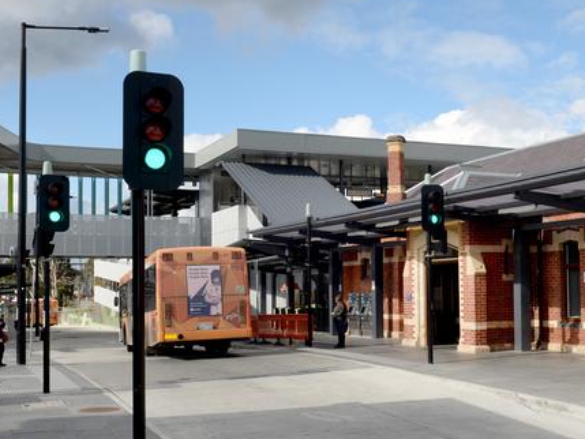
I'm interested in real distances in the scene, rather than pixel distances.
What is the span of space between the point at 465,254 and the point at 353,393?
9019 mm

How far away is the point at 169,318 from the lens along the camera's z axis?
24329mm

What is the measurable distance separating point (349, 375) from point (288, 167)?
78.3ft

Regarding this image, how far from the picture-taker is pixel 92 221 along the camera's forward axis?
46114 mm

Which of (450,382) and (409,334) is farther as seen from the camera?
(409,334)

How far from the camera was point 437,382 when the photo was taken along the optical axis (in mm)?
17405

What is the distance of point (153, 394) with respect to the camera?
54.4 feet

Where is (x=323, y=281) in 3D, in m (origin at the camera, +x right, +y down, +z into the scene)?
(1.29, 2.54, 37.87)

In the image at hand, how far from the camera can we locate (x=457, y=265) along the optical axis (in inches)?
1119

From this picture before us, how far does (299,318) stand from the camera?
28.8 metres

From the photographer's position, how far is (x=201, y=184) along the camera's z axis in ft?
157

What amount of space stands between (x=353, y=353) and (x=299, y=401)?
876 cm

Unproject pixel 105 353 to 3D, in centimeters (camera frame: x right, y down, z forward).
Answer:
(-585, 421, 2941)

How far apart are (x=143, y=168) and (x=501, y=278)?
18717mm

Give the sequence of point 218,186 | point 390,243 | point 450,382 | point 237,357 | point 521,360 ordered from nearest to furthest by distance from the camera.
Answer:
point 450,382 → point 521,360 → point 237,357 → point 390,243 → point 218,186

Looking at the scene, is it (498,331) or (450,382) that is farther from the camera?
(498,331)

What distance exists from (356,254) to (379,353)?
33.7 ft

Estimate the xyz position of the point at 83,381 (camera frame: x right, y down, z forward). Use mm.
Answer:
(-4292, 3331, 19364)

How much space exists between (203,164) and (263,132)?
5.69 metres

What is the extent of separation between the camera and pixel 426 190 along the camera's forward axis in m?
20.0

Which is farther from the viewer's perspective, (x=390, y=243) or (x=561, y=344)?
(x=390, y=243)

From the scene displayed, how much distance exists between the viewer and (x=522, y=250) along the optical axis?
2366 centimetres

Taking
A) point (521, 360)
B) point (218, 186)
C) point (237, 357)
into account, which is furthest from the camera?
point (218, 186)
